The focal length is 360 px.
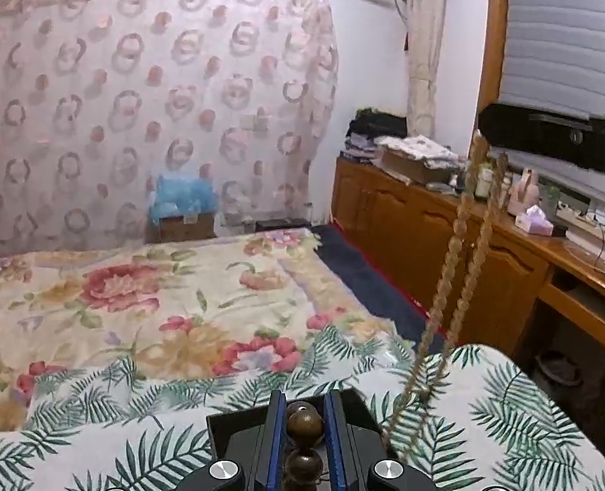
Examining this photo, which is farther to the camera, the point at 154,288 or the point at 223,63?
the point at 223,63

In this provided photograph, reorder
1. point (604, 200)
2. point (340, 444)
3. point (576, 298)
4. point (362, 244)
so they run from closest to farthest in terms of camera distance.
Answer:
point (340, 444) → point (576, 298) → point (604, 200) → point (362, 244)

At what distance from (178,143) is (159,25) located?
71.5 cm

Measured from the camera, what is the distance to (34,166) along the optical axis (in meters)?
1.508

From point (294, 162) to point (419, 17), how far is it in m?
1.257

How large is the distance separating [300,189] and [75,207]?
134.4cm

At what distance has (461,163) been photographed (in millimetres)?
1746

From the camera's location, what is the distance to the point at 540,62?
4.574ft

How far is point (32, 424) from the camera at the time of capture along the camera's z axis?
47.5 centimetres

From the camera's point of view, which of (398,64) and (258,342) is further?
(398,64)

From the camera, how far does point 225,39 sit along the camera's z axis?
5.702 ft

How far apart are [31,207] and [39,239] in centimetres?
19.5

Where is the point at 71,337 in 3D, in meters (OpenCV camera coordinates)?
(-0.602, 0.211, 0.764)

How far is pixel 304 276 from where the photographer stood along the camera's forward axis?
1.202 metres

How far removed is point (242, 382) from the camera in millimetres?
670

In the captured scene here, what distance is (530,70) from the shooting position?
57.55 inches

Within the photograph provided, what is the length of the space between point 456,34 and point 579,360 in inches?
75.73

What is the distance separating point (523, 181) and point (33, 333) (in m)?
1.888

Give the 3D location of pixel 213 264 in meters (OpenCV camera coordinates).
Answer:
(-0.308, 0.061, 1.217)

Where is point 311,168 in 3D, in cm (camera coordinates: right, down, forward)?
(5.9, -50.2, 228.0)

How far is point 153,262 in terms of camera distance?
3.867 ft

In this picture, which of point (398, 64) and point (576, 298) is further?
point (398, 64)

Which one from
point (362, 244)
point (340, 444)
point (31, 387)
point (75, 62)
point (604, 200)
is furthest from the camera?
point (362, 244)
